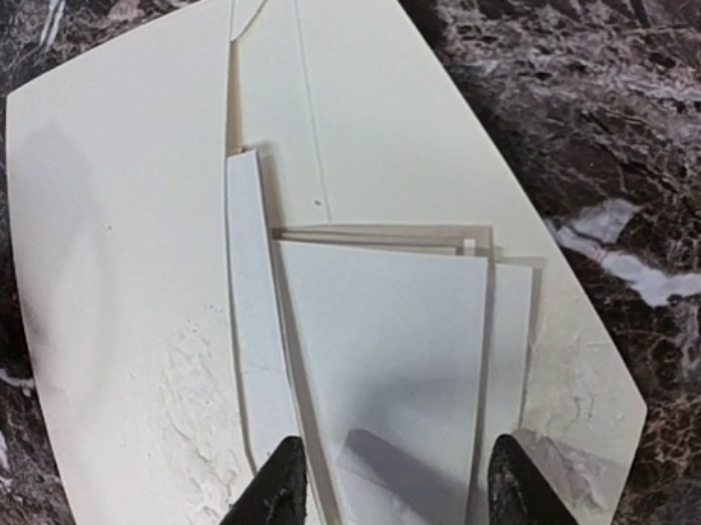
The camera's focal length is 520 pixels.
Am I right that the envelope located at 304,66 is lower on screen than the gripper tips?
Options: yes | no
no
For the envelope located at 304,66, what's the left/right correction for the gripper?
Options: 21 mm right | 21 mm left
21 mm left
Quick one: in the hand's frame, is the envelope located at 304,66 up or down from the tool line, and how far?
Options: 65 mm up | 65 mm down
65 mm up
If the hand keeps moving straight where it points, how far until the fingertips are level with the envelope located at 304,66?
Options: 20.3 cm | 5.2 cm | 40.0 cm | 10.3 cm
5.2 cm
